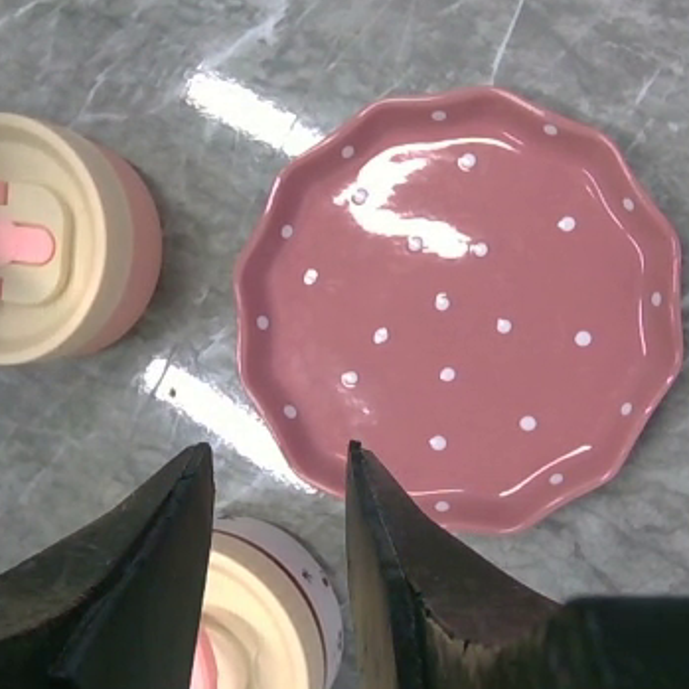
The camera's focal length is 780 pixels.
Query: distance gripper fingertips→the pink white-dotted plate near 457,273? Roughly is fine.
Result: roughly 22 cm
